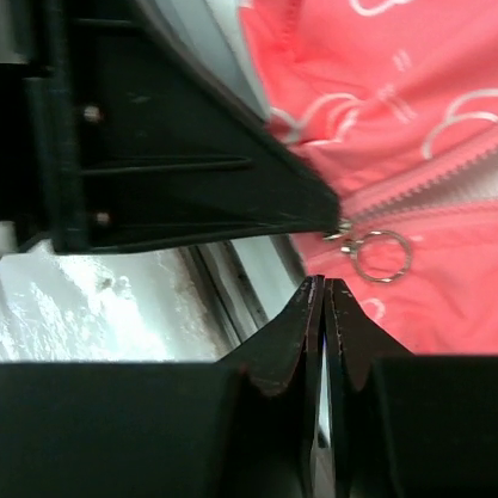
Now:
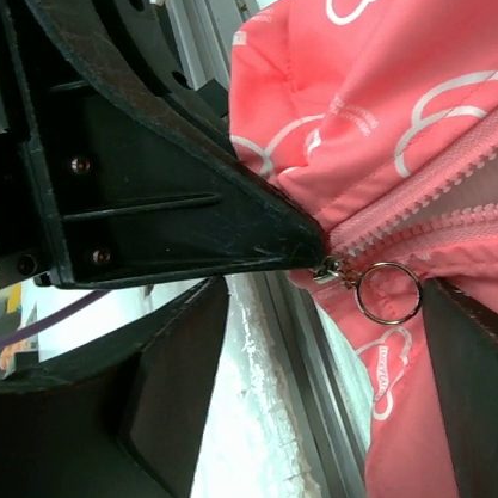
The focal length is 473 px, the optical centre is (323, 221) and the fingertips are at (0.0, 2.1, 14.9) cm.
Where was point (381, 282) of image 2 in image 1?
[373, 246]
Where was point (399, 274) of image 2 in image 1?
[391, 240]
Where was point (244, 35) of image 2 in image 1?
out of view
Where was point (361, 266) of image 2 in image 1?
[362, 231]
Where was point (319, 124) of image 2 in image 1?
[356, 106]
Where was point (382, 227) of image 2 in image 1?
[396, 197]
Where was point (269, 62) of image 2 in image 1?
[270, 30]
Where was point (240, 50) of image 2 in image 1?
[247, 13]
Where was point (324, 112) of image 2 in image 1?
[345, 93]
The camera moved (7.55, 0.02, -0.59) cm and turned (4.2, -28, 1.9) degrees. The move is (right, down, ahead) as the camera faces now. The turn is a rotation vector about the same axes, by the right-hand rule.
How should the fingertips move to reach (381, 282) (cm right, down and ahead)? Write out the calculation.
Same point in image 1: (373, 246)
Lens distortion: small
Without the rotation = (373, 246) rotated by (-4.2, 28, -1.9) degrees = (646, 284)
Shift in x = 646 - 381 = 265 px
Pixels from centre = 646 - 323 = 323 px
Depth = (focal length * move right - pixels from centre * move ahead) / shift = (473 * 7.55 - 323 * (-0.59)) / 265 = (3571.15 - (-190.57)) / 265 = 3761.72 / 265 = 14.2 cm
Right of the camera = (x - centre x) * depth / focal length = (381 - 323) * 14.2 / 473 = 1.7 cm
Down from the camera = (y - centre y) * depth / focal length = (282 - 221) * 14.2 / 473 = 1.8 cm
From the fingertips = (right, down, depth) - fingertips = (1.7, 1.8, 14.2) - (0.0, 2.1, 14.9) = (1.7, -0.3, -0.7) cm
Is that point where the fingertips would close? yes
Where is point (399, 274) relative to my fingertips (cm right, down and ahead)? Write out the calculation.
Same point in image 1: (391, 240)
Lens distortion: small
Without the rotation = (391, 240) rotated by (-4.2, 28, -1.9) degrees = (672, 277)
Shift in x = 672 - 399 = 273 px
Pixels from centre = 672 - 323 = 349 px
Depth = (focal length * move right - pixels from centre * move ahead) / shift = (473 * 7.55 - 349 * (-0.59)) / 273 = (3571.15 - (-205.91)) / 273 = 3777.06 / 273 = 13.8 cm
Right of the camera = (x - centre x) * depth / focal length = (399 - 323) * 13.8 / 473 = 2.2 cm
Down from the camera = (y - centre y) * depth / focal length = (274 - 221) * 13.8 / 473 = 1.5 cm
From the fingertips = (right, down, depth) - fingertips = (2.2, 1.5, 13.8) - (0.0, 2.1, 14.9) = (2.2, -0.6, -1.1) cm
Is that point where the fingertips would close? maybe
